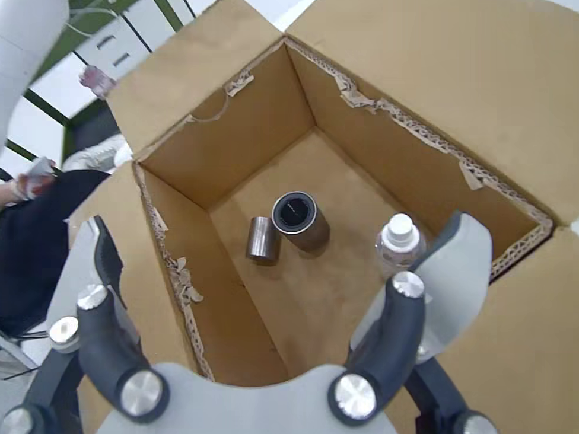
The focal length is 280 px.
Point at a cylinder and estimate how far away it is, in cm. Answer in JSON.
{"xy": [291, 218], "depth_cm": 32.7}
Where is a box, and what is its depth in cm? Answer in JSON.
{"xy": [426, 90], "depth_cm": 19.9}
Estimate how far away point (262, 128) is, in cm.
38.8
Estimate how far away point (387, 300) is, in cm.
7.3
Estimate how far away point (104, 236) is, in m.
0.104
